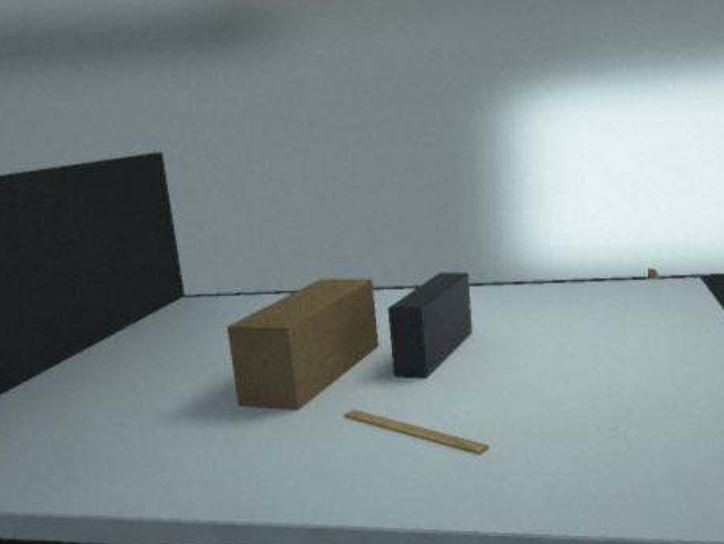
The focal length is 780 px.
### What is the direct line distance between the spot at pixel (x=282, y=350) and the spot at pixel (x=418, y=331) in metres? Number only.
0.181

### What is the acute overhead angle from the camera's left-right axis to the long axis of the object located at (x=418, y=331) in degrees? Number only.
66

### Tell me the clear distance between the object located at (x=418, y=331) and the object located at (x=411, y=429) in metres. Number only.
0.124

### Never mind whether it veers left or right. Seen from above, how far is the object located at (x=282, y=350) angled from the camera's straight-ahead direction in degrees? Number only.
25

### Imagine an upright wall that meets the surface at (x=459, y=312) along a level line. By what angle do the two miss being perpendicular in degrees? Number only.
90

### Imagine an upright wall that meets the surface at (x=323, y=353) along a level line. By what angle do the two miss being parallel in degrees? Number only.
0

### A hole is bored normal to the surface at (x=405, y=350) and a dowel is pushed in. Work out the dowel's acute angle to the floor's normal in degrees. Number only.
90

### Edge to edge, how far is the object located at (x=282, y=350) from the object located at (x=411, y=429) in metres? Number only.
0.066

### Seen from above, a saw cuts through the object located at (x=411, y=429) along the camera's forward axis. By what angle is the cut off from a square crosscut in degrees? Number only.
44

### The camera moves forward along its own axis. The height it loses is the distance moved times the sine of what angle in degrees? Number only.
11

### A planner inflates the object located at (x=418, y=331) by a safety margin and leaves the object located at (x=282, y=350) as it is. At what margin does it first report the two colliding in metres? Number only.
0.074

